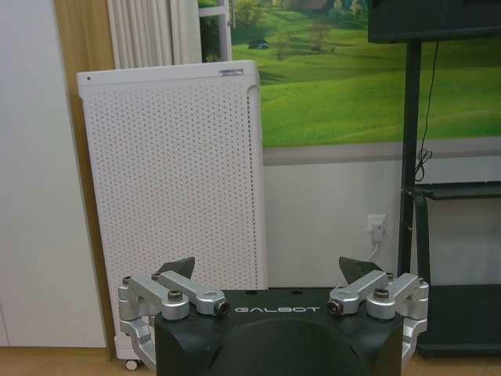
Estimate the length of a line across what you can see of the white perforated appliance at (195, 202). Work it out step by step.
True size ~ 54.9 cm
Edge pixels: (99, 217), (262, 193)
Size in the image = sqrt((262 - 99)**2 + (217 - 193)**2) = 165 px
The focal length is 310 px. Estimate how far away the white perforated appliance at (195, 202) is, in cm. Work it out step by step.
Distance from the camera = focal length * true size / size in the image = 310 * 54.9 / 165 = 103.1 cm
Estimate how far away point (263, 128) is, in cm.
142.6
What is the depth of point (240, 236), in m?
0.997
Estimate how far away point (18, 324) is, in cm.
117.7
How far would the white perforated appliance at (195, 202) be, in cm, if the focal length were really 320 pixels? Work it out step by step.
Distance from the camera = focal length * true size / size in the image = 320 * 54.9 / 165 = 106.5 cm
